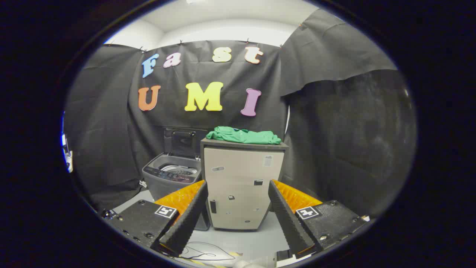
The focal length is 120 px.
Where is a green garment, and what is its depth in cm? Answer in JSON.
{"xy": [244, 136], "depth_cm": 58.1}
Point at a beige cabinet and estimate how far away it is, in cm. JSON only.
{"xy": [242, 185], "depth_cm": 55.5}
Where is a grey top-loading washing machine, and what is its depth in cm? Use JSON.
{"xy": [171, 175], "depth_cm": 55.6}
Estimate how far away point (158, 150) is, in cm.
107.7
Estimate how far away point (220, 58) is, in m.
0.970
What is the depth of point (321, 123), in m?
0.651
